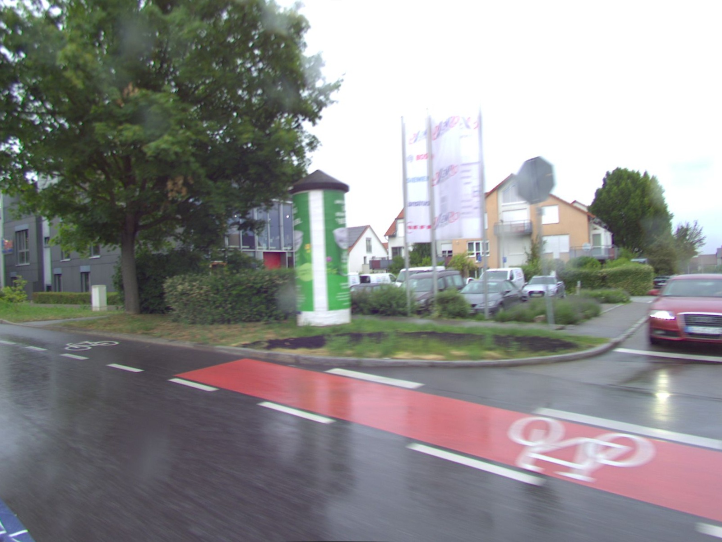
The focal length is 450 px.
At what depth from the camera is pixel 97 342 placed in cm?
980

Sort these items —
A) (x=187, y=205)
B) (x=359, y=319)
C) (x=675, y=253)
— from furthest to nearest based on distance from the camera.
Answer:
(x=675, y=253)
(x=187, y=205)
(x=359, y=319)

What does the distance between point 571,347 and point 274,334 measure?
5.49 metres

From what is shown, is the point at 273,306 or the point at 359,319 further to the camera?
the point at 273,306

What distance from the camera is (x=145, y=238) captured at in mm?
15899

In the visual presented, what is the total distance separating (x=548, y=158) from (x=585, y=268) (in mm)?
27345

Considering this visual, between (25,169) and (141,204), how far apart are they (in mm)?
2901

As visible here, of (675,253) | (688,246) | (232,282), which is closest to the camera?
(232,282)

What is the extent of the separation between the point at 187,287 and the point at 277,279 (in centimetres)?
224

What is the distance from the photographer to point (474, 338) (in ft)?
24.1

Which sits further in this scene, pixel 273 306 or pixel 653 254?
pixel 653 254

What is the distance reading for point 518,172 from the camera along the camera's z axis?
9.52 metres

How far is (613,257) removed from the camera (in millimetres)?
40114

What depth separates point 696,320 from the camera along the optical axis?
8.58 meters

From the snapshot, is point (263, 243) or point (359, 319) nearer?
point (359, 319)

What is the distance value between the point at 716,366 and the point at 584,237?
36.2m

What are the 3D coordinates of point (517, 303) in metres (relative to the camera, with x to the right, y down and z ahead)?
(4.91, 1.00, 14.47)

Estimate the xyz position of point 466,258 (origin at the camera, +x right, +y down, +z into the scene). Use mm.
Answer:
(9942, -1117, 43054)

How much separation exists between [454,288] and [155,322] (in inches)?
348

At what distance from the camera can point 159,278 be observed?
1359cm

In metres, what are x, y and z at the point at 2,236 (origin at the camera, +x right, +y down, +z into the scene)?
(-31.20, -2.89, 37.67)

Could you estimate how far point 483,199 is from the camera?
45.3 feet

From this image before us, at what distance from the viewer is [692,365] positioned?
8.58m
